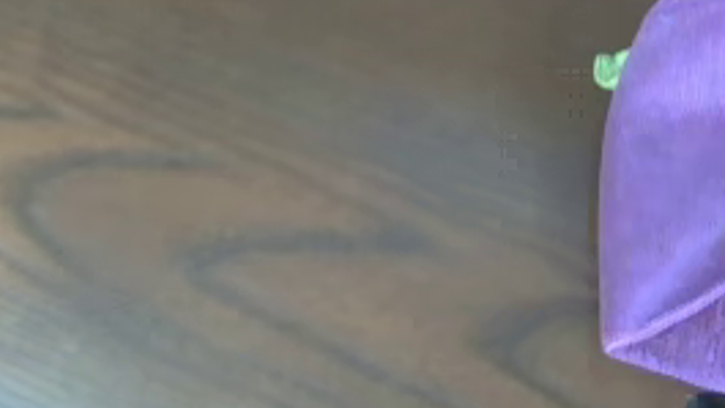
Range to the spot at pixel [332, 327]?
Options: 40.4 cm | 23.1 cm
40.4 cm
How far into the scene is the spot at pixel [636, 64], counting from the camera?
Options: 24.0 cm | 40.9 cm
40.9 cm
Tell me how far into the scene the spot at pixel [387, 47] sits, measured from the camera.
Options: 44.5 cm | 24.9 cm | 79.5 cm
44.5 cm
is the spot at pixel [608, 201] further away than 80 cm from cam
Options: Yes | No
No
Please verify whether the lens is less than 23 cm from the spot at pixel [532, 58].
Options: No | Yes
No
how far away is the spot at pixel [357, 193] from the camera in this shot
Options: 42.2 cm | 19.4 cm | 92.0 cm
42.2 cm
